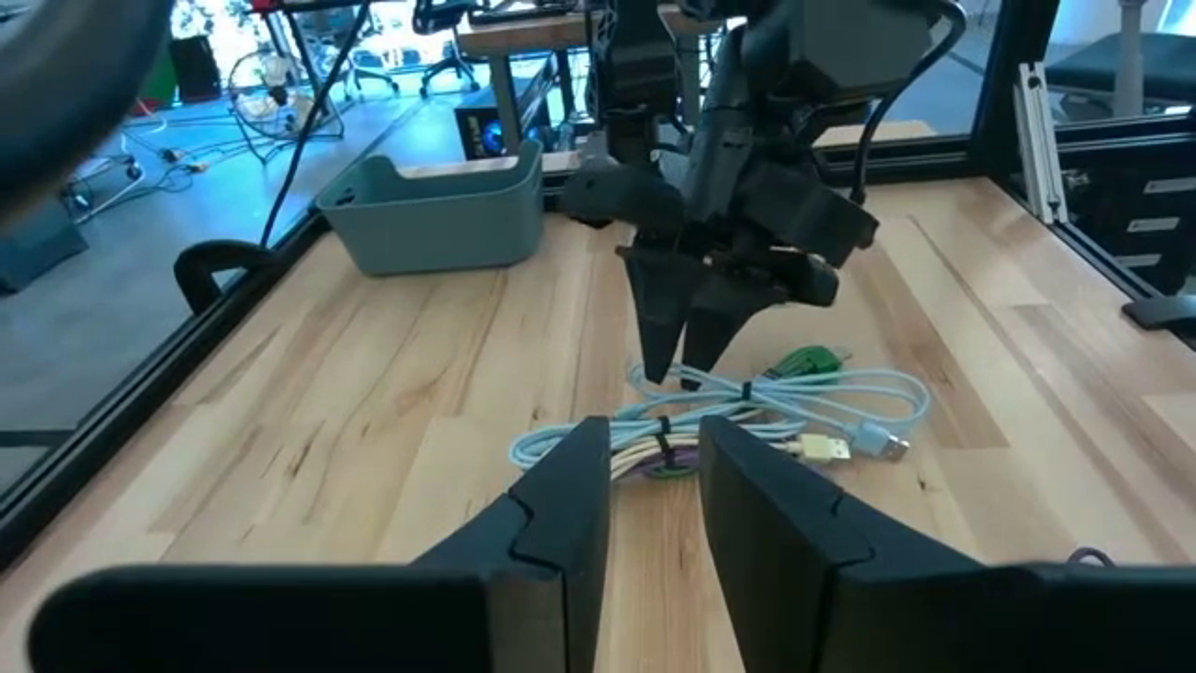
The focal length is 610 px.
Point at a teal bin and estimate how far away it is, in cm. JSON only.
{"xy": [441, 223], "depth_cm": 56.4}
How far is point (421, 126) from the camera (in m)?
3.841
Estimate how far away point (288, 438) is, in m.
0.427
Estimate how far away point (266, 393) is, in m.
0.474
